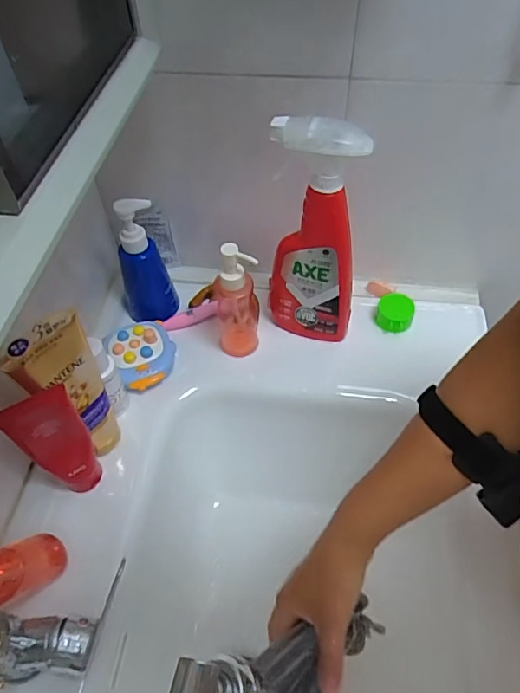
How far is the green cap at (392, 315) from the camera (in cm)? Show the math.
Opposite edges: (394, 292), (394, 333)
Physical size ≈ 5.3 cm
Apparent size = 333 − 292 = 41 px
Focal length ≈ 490 px
Distance from the camera = focal length × physical size / apparent size = 490 × 5.3 / 41 = 63.3 cm
